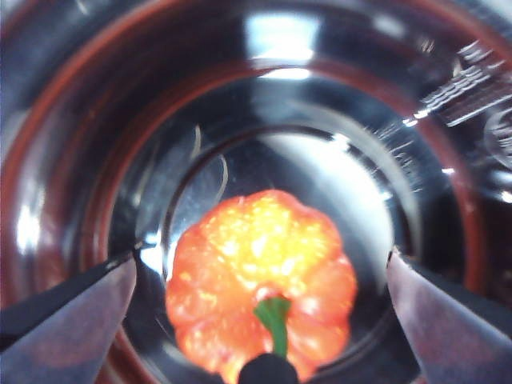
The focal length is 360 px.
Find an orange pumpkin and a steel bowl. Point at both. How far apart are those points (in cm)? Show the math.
Orange pumpkin: at (261, 272), depth ≈ 13.3 cm
Steel bowl: at (336, 95), depth ≈ 19.1 cm
Difference across the image ≈ 9.0 cm
Depth difference = 19.1 - 13.3 = 5.8 cm
Straight-line distance = √(difference across the image² + depth difference²) = √(9.0² + 5.8²) = 10.7 cm
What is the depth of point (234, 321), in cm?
13.0
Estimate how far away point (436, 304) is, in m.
0.098
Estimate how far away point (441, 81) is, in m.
0.152
